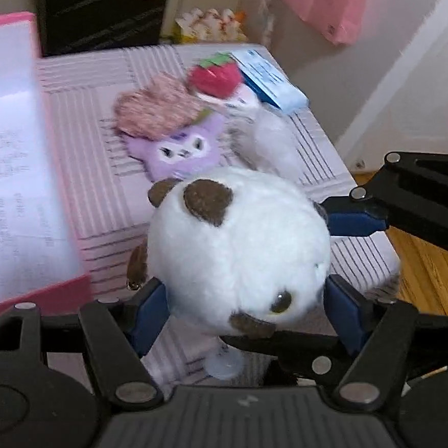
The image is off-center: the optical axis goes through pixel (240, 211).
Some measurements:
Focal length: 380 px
Prompt: in camera coordinates (x right, y down, z forward), what is the position of the red strawberry plush? use centimetres.
Response: -2.9, -13.1, 41.1

Prompt: Find the white plush panda in the camera frame (x right, y down, z forward) and report its coordinates in centimetres.
Response: -0.2, 1.7, 12.0

